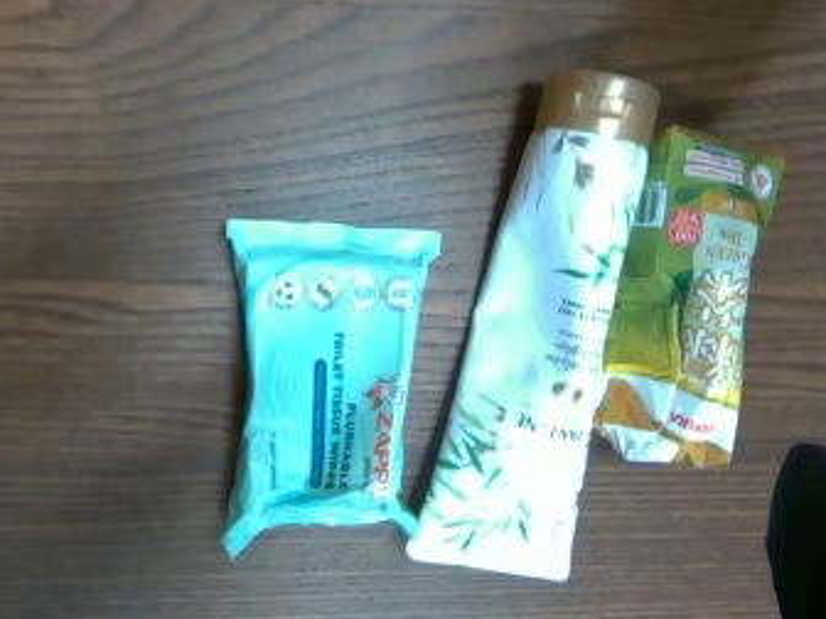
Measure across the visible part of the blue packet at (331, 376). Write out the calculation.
Actual size ~ 11.7 cm
Opposite edges: (330, 525), (333, 225)
Size in pixels = sqrt((333 - 330)**2 + (525 - 225)**2) = 300 px
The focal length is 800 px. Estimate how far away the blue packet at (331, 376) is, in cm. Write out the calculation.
Distance = focal length * actual size / size in pixels = 800 * 11.7 / 300 = 31.2 cm
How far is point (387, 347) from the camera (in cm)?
31.8
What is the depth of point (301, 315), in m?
0.316
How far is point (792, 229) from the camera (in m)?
0.376
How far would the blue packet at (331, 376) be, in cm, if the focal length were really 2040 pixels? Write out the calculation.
Distance = focal length * actual size / size in pixels = 2040 * 11.7 / 300 = 79.6 cm
